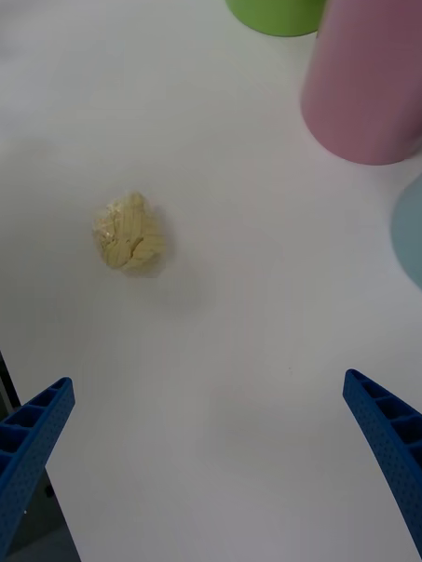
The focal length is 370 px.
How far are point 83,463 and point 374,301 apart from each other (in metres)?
0.309

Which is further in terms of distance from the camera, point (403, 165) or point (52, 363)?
point (403, 165)

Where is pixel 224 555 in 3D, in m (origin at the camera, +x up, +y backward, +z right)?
(-0.233, -0.306, 0.012)

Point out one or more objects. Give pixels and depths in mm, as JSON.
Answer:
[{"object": "trash", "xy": [128, 233], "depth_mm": 307}]

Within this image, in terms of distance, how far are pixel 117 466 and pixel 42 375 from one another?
0.110 meters

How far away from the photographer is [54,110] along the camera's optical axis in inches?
16.05

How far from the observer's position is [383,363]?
0.339m

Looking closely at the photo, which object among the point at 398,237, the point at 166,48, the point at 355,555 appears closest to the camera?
the point at 355,555

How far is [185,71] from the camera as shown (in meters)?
0.416

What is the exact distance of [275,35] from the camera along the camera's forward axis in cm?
42.5

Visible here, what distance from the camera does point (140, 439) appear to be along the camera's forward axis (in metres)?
0.328

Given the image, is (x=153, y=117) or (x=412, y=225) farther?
(x=153, y=117)

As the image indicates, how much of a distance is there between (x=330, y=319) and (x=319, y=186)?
13.8 cm

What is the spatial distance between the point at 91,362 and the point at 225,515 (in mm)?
180

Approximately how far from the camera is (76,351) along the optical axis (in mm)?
347

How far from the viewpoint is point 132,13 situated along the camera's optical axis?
436 mm

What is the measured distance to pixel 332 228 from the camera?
369 mm

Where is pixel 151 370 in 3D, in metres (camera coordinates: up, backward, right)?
(-0.084, -0.342, -0.056)
